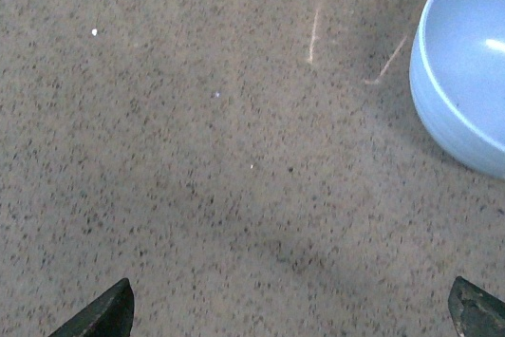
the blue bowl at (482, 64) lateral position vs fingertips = Right 146 millimeters.
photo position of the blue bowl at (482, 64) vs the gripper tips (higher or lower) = Higher.
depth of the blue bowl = 251 millimeters.
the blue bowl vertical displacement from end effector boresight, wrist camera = Up 29 millimeters.
